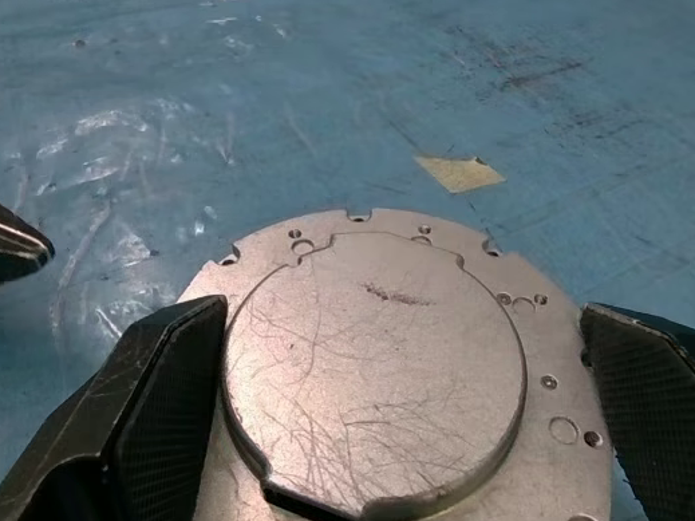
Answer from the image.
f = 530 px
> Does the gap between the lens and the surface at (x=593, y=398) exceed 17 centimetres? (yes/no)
No
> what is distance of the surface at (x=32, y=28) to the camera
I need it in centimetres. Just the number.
29.2
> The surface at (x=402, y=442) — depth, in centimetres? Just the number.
7.8
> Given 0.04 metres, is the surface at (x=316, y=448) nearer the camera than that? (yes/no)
No
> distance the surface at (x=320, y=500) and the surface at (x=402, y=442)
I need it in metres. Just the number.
0.014
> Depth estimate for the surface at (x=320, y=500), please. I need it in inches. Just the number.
2.9
